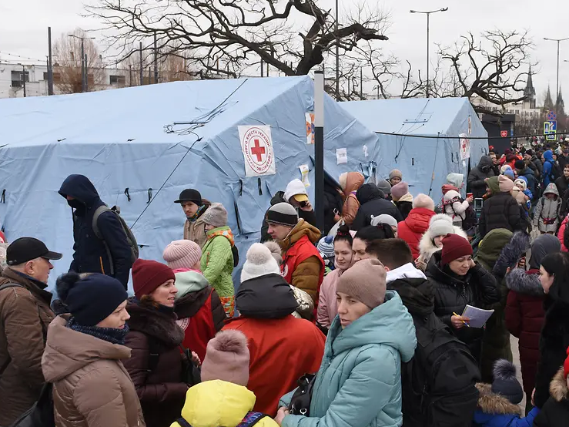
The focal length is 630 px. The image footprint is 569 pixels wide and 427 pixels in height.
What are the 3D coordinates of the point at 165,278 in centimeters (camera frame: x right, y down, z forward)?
(-68, 37, 360)

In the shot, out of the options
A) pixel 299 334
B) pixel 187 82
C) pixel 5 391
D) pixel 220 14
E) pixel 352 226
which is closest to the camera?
pixel 299 334

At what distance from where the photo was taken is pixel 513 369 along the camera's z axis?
411 cm

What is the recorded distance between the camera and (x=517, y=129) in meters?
62.4

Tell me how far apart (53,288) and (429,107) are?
560 inches

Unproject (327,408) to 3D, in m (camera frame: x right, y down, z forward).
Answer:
(0.19, 0.87, 2.80)

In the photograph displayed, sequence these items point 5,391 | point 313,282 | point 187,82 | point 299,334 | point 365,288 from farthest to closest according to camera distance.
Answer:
1. point 187,82
2. point 313,282
3. point 5,391
4. point 299,334
5. point 365,288

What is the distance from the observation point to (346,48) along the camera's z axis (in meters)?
22.1

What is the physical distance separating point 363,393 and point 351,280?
0.49 m

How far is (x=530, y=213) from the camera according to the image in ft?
41.4

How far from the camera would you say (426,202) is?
7.01 metres

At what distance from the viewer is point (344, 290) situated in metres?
2.83

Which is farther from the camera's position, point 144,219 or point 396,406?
point 144,219

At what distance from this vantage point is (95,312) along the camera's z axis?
9.76 feet

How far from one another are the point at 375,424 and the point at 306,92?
27.4ft

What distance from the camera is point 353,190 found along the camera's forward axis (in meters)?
9.08

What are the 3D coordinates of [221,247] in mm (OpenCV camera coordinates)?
(-602, 327, 6023)

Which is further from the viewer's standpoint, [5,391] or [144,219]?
[144,219]

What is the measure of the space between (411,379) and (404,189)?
6065 mm

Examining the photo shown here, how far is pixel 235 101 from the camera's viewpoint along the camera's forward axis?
33.3 ft

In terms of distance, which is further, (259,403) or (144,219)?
(144,219)

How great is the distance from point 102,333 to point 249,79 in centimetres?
846

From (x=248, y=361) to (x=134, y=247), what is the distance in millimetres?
3721
